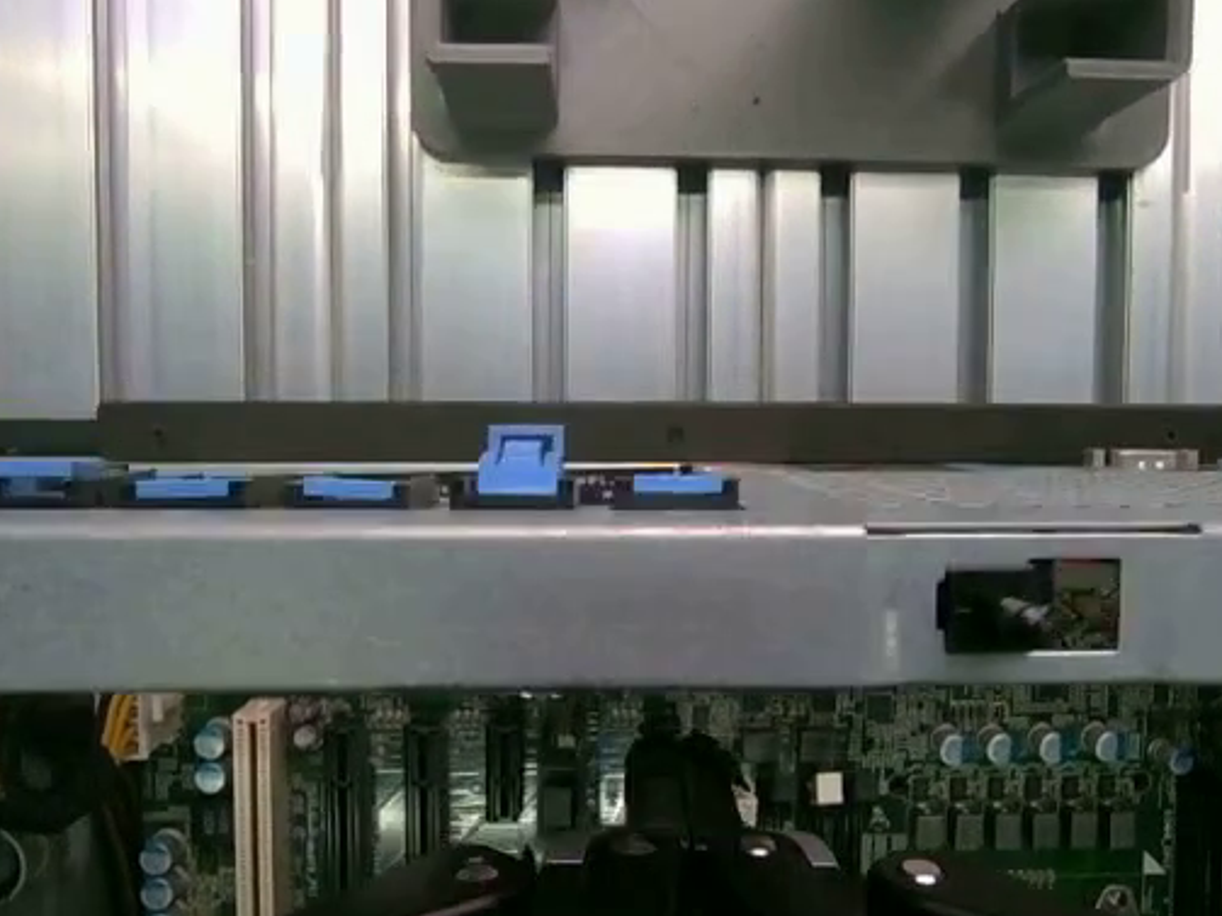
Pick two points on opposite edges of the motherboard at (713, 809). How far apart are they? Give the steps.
True span ≈ 27.1 cm
Edges: (147, 834), (1171, 790)
Span in the image = √((1171 - 147)² + (834 - 790)²) = 1025 px
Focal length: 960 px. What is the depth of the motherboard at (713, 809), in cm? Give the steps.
Distance = focal length · true span / span in the image = 960 · 27.1 / 1025 = 25.4 cm
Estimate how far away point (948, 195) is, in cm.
26.7
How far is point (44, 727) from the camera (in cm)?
20.0
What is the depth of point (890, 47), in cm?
25.8
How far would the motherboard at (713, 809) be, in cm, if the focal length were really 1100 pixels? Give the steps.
Distance = focal length · true span / span in the image = 1100 · 27.1 / 1025 = 29.1 cm
